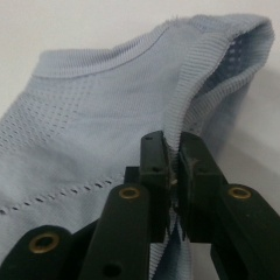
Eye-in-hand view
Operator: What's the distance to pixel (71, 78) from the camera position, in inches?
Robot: approximately 6.6 inches
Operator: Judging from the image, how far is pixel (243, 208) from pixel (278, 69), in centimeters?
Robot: approximately 11.0 centimeters
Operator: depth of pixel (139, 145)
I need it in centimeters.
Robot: approximately 13.0 centimeters
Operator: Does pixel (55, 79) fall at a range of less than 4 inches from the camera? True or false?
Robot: false
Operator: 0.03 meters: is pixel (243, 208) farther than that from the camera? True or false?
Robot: true
